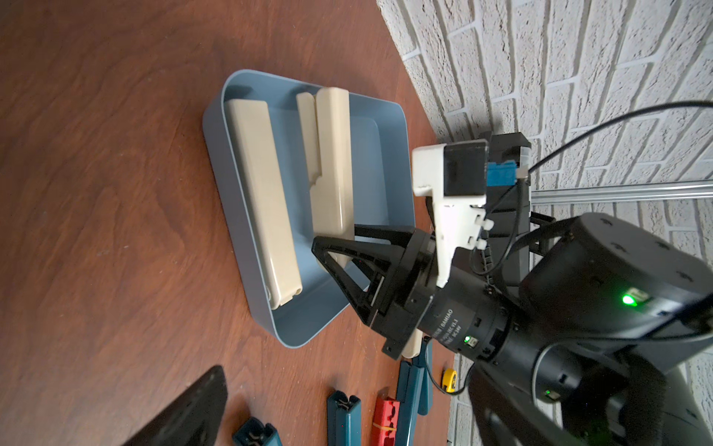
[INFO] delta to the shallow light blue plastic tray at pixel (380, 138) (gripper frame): Right by 4.2 centimeters / up by 3.2 centimeters / forward by 32.7 centimeters.
